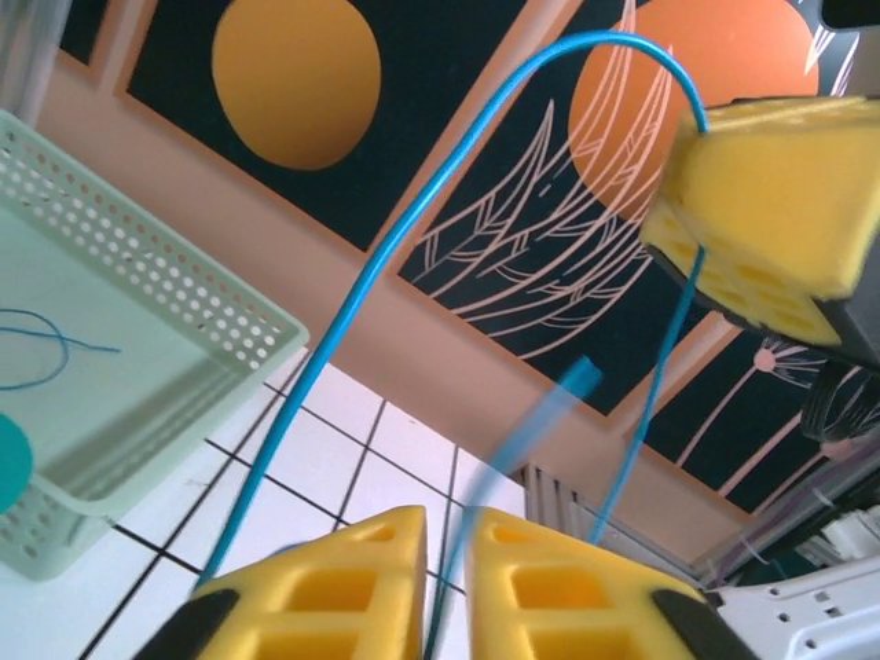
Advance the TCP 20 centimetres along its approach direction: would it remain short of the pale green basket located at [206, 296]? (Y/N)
Y
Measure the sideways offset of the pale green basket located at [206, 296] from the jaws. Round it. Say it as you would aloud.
left twenty-one centimetres
